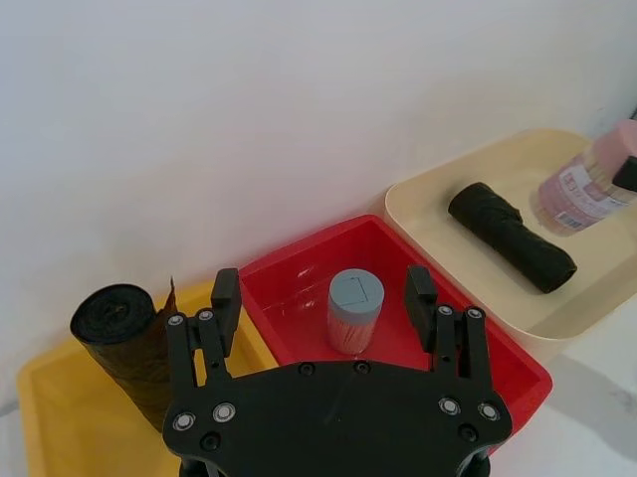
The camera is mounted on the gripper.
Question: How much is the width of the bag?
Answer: 0.047 m

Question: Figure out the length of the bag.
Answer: 0.173 m

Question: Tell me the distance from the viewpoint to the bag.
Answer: 0.481 m

